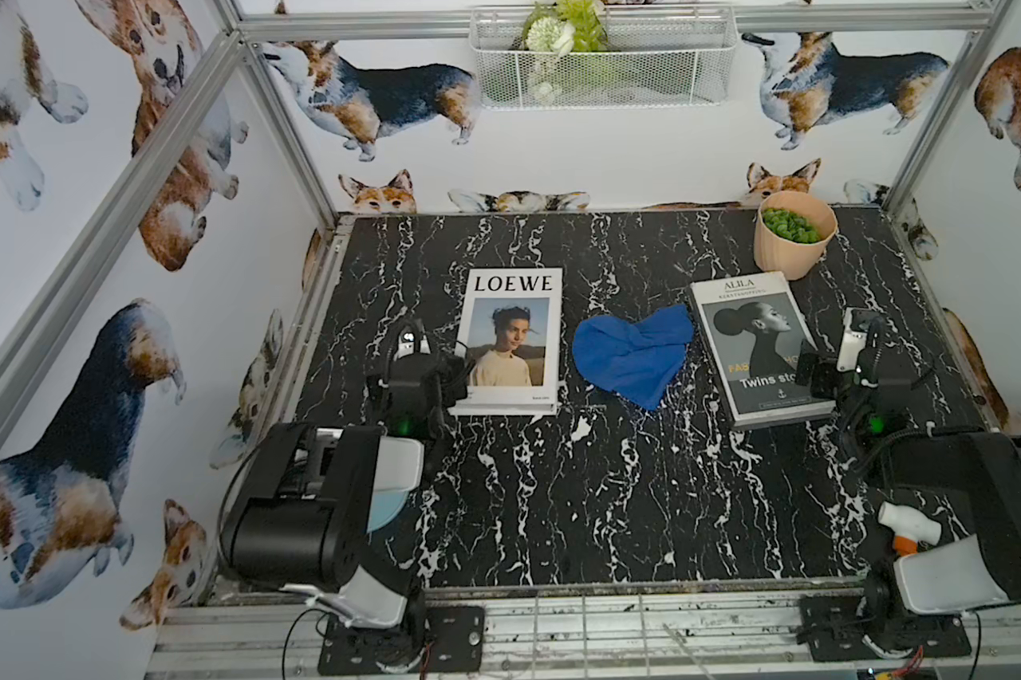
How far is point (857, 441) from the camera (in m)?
0.73
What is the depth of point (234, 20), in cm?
91.3
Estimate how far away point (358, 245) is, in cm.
120.6
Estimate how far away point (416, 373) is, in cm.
74.2
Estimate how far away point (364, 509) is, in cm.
49.6
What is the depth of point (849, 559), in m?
0.82
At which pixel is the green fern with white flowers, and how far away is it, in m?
(573, 24), 0.831 m
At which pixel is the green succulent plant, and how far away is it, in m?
(790, 225), 1.062 m
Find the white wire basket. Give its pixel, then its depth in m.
(687, 53), 0.856 m
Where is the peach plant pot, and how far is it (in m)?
(794, 230), 1.057 m
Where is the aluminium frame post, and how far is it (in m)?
(987, 13), 0.936 m
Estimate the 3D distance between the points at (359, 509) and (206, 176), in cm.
62.9
